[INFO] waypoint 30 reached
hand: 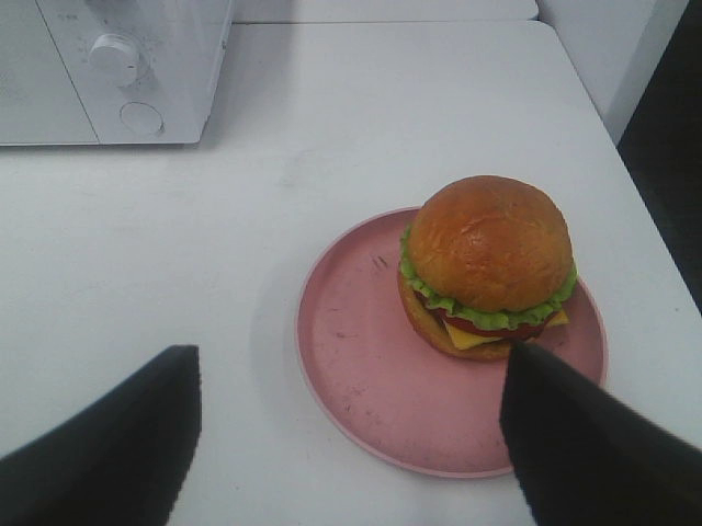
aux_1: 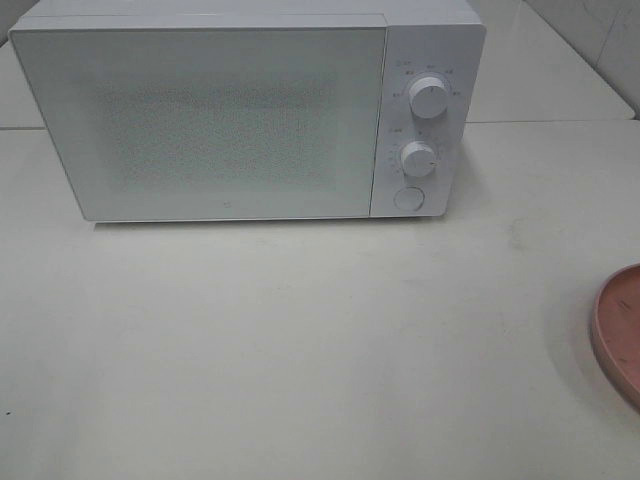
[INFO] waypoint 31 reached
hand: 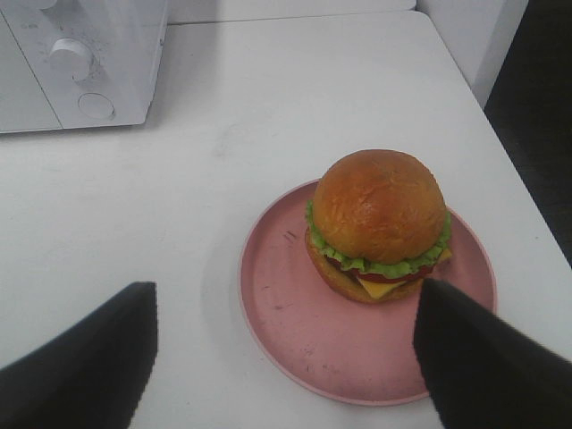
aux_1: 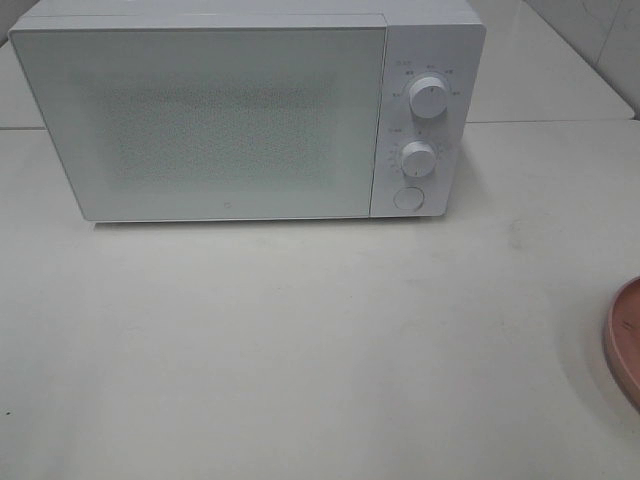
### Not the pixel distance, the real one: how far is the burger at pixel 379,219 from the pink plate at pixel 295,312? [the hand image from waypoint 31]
Roughly 11.1 centimeters.

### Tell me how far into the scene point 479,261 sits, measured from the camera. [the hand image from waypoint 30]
The camera is 32.5 centimeters from point 479,261.

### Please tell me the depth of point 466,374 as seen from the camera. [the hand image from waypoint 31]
I'd say 9.4 centimeters.

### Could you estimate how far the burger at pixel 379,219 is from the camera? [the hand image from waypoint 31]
About 30.5 centimeters.

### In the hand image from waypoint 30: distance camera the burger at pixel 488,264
The burger at pixel 488,264 sits about 32.4 centimeters away.

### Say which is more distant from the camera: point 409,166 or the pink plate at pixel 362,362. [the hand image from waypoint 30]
Point 409,166 is the farther one.

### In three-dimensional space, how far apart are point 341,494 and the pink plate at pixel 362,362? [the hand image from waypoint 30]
Best guess: 8.7 centimeters.

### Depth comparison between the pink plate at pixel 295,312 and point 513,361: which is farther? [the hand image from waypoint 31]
Looks like the pink plate at pixel 295,312.

